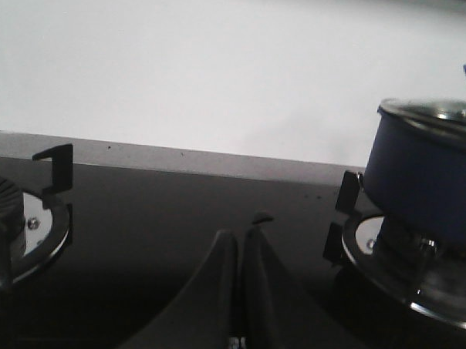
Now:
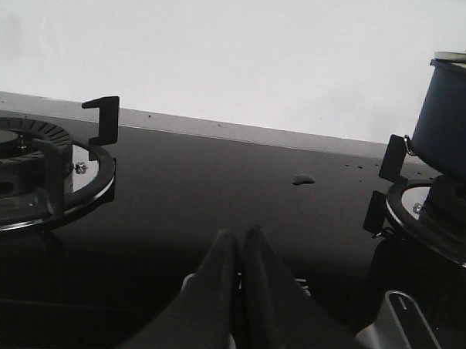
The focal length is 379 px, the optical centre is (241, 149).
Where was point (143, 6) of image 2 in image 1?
[98, 38]
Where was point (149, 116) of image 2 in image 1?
[108, 148]
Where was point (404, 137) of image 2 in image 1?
[357, 174]
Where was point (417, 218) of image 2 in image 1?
[369, 254]
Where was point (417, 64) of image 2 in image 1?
[371, 92]
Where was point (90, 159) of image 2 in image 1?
[44, 208]
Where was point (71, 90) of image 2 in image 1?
[25, 123]
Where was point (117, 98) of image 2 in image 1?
[71, 146]
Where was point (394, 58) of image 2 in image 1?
[350, 84]
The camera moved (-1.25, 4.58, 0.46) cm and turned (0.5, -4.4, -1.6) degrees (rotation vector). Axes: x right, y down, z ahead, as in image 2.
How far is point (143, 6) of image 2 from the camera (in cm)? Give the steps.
Same point in image 1: (98, 38)
Lens distortion: small
Without the rotation = (98, 38) rotated by (-0.5, 4.4, 1.6) degrees = (134, 41)
Disparity in y = 41 - 6 = 35 px
Pixels from centre = 41 - 149 = -108 px
Depth = (focal length · move down - pixels from centre · move ahead) / disparity = (379 · 4.58 - (-108) · 0.46) / 35 = (1735.82 - (-49.68)) / 35 = 1785.5 / 35 = 51.0 cm
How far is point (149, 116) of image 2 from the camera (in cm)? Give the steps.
Same point in image 1: (108, 148)
Lens distortion: small
Without the rotation = (108, 148) rotated by (-0.5, 4.4, 1.6) degrees = (140, 148)
Disparity in y = 148 - 116 = 32 px
Pixels from centre = 148 - 149 = -1 px
Depth = (focal length · move down - pixels from centre · move ahead) / disparity = (379 · 4.58 - (-1) · 0.46) / 32 = (1735.82 - (-0.46)) / 32 = 1736.28 / 32 = 54.3 cm
